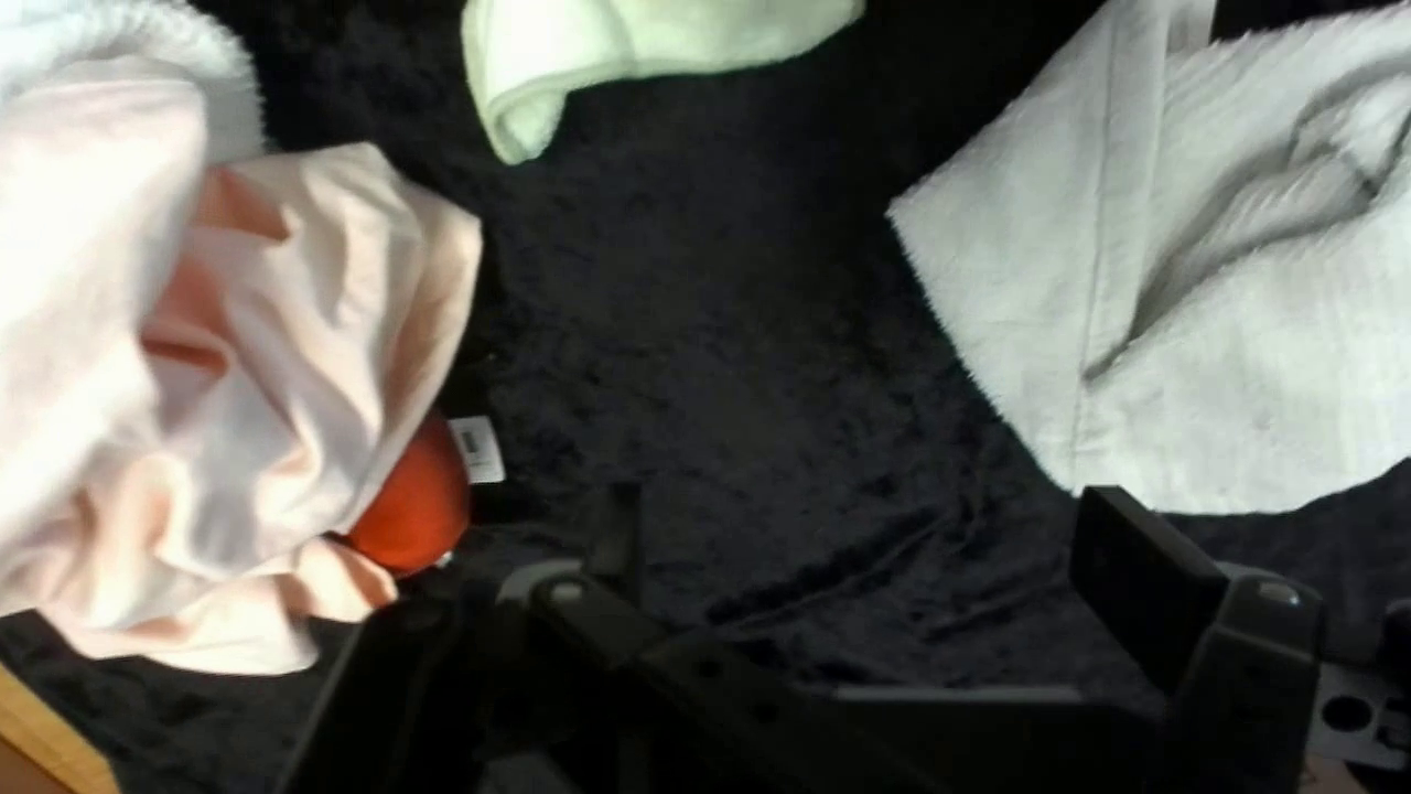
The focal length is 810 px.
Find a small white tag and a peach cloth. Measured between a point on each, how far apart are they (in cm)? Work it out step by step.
Small white tag: pixel (472, 431), depth ~ 36.1 cm
Peach cloth: pixel (237, 296), depth ~ 23.8 cm
Offset in the image plane ~ 5.5 cm
Depth offset = 36.1 - 23.8 = 12.3 cm
Total distance = sqrt(offset in the image plane**2 + depth offset**2) = sqrt(5.5**2 + 12.3**2) = 13.5 cm
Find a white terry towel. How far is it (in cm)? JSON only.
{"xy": [1159, 233], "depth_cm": 27.3}
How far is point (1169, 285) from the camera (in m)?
0.274
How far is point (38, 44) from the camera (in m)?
0.248
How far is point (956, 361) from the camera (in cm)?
32.6
